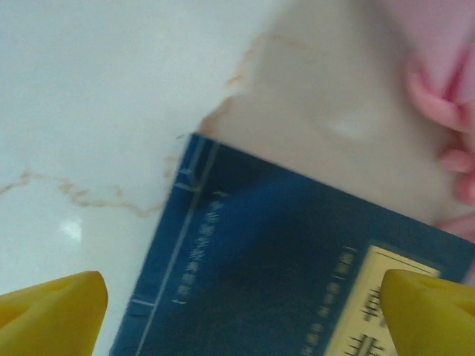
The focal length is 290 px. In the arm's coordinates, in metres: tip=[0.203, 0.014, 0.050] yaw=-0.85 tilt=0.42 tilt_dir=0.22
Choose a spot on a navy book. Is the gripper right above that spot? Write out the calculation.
Navy book: pixel (282, 245)
Spot straight below the gripper: (230, 255)
Offset right in the picture ≈ 0.022 m
Offset up in the picture ≈ 0.002 m
Picture right, in the arm's axes = (cos(yaw), sin(yaw)) = (cos(-0.85), sin(-0.85)) = (0.660, -0.751)
Picture up, in the arm's axes = (-sin(yaw), cos(yaw)) = (0.751, 0.660)
Move = offset right × picture right + offset up × picture up = 0.022 × (0.660, -0.751) + 0.002 × (0.751, 0.660) = (0.016, -0.015) m
Goal = tip + move = (0.203, 0.014) + (0.016, -0.015) = (0.219, -0.001) m
Length of the move = √(0.016² + (-0.015)²) = 0.022 m
Lined up (within 0.02 m)? 0.022 ≥ 0.02, so no
